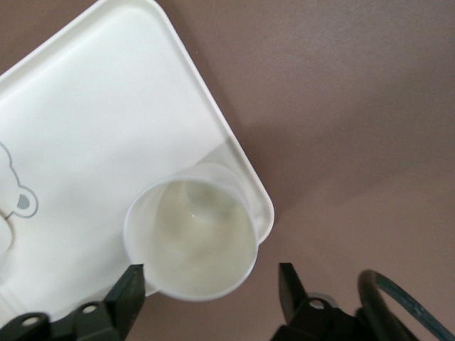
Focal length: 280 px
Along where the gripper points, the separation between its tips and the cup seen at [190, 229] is 63 millimetres.
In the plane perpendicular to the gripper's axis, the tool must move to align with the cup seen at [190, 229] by 20 millimetres left and 5 millimetres up.
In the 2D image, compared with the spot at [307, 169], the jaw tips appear lower.
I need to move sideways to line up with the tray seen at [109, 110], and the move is 83 millimetres left.
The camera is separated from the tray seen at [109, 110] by 217 millimetres.
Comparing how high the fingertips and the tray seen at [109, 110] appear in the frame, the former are lower.
